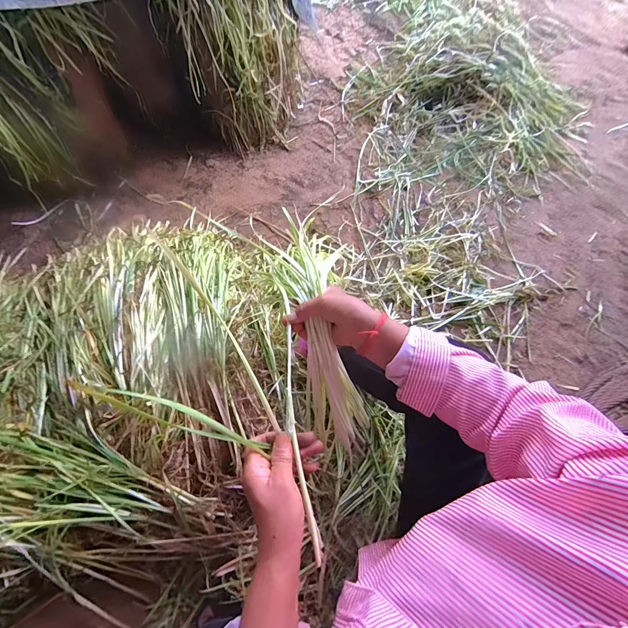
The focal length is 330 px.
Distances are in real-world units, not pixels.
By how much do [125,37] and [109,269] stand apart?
2.302 ft

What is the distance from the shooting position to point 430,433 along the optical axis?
50.2 cm

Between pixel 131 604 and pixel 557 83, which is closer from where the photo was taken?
pixel 131 604

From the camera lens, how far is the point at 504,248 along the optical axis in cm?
96.7

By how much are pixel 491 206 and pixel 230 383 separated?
3.049 feet

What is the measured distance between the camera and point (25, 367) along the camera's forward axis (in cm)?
67.9

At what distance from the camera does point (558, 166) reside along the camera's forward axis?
1.08m

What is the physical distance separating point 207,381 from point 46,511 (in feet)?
1.08

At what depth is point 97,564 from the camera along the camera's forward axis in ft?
1.94

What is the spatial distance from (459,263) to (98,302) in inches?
35.12

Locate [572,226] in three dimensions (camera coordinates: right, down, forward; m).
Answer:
(0.778, -0.262, 1.000)

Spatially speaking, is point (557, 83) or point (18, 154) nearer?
point (18, 154)

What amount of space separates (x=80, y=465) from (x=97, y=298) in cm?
32.9

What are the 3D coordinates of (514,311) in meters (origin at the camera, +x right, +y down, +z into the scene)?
(0.531, -0.008, 0.880)

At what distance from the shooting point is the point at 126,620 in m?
0.59

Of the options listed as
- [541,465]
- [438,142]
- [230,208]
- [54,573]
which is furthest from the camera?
[438,142]

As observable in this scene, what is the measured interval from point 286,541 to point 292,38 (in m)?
1.26

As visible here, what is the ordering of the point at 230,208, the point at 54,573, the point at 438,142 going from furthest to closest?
the point at 438,142 > the point at 230,208 > the point at 54,573

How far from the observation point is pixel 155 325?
0.69 metres

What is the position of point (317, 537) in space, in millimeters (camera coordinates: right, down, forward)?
(4, 230, 342)

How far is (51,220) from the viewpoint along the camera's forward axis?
0.95 meters

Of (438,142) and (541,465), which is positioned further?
(438,142)

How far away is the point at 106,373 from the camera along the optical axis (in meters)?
0.65
